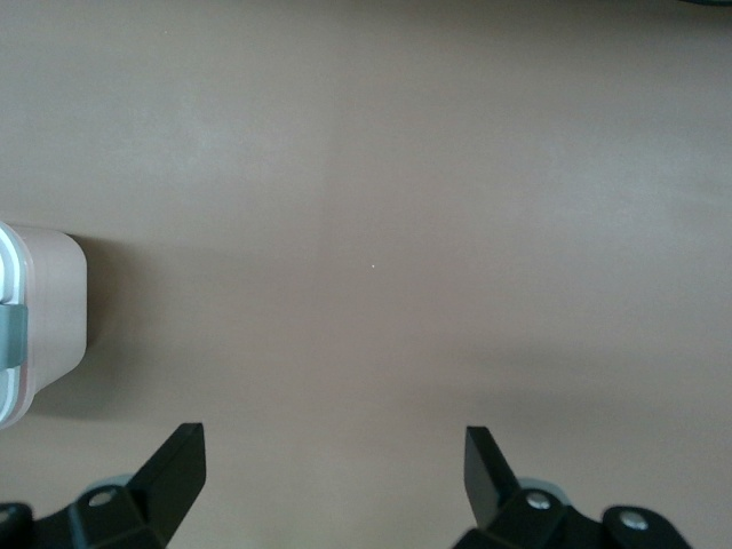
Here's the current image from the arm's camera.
Comparing the point at (38, 275) with the point at (400, 45), the object at greater depth is the point at (400, 45).
Along the camera's viewing axis, the box seen at (41, 319) is 48 cm out.
The distance between the camera and the point at (686, 22) comes out to 56 cm.
From where the picture was taken, the point at (371, 108) is about 57 cm away.
The estimated depth of the point at (20, 321) from the camera is 43 cm.
